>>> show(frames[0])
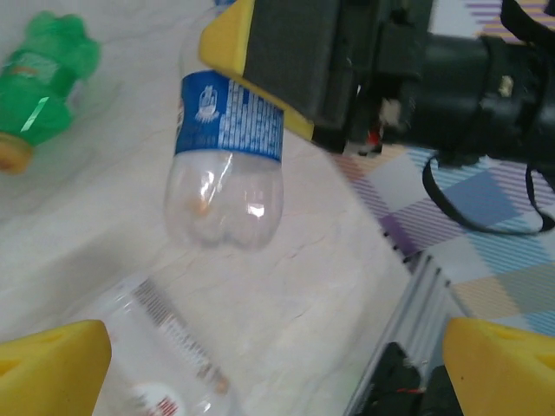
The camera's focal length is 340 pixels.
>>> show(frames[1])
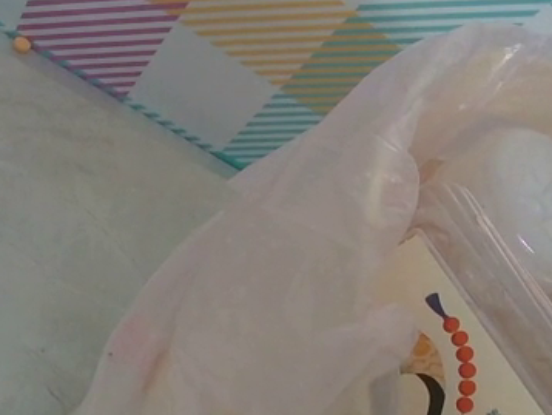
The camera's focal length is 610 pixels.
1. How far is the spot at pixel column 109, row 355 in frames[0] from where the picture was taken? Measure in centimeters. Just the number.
9.5
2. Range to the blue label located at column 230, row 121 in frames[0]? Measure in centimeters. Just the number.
16.2
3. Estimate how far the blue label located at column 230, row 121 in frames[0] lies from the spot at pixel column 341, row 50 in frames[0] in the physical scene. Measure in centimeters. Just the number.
5.9
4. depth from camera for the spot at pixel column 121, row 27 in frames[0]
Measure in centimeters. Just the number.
41.7
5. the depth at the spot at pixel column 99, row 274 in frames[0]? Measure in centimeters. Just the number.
29.9
